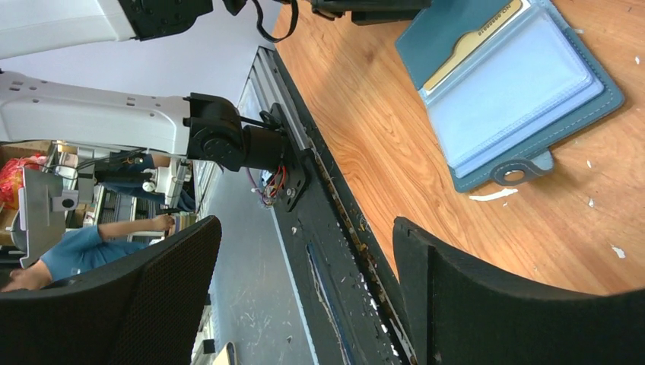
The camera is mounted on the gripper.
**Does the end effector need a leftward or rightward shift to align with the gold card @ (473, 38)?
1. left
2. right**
2.

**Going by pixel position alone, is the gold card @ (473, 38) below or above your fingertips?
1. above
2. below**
1.

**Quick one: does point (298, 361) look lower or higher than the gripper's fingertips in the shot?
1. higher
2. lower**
2.

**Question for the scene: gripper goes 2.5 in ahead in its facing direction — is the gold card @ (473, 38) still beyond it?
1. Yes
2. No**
1.

